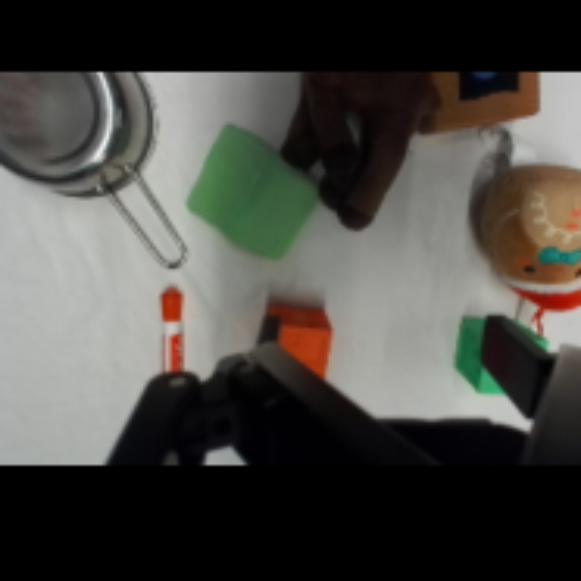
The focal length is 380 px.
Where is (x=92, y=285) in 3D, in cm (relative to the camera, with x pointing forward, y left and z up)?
(35.4, 18.1, 0.5)

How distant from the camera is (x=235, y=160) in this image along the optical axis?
31.3 cm

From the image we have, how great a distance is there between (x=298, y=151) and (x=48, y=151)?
18.0 centimetres

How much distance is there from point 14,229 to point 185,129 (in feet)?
0.570

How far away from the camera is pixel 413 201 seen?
1.128ft

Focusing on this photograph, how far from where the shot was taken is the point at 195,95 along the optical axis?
12.30 inches

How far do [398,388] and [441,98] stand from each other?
0.912 ft

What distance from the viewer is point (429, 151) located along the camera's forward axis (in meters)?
0.332

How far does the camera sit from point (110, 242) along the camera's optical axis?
34.4cm

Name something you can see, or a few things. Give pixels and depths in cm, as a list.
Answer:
- linkage [298, 335]: 32.6 cm

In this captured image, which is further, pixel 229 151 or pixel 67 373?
pixel 67 373

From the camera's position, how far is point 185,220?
1.118 ft

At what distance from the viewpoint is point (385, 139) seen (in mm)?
275

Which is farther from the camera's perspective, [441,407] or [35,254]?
[441,407]

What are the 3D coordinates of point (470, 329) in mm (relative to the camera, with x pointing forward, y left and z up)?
(363, -175, -38)

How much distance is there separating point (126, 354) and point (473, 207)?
1.181 ft

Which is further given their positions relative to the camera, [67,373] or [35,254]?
[67,373]

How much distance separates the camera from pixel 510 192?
0.942ft
